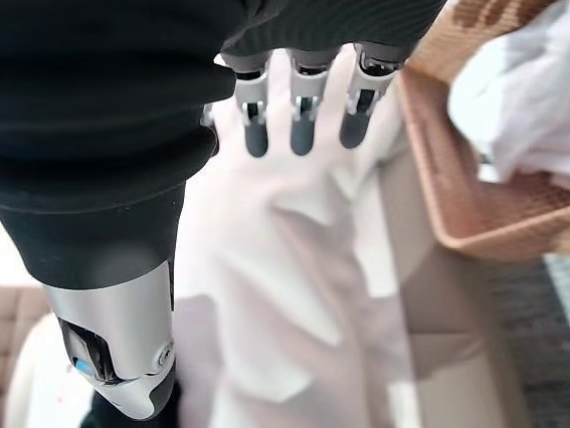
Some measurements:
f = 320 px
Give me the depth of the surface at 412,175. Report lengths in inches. 15.8
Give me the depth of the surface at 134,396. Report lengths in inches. 3.0
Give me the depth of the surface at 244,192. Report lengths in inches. 14.9
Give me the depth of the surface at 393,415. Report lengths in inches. 12.7
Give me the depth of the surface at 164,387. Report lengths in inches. 3.3
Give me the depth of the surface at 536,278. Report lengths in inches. 18.2
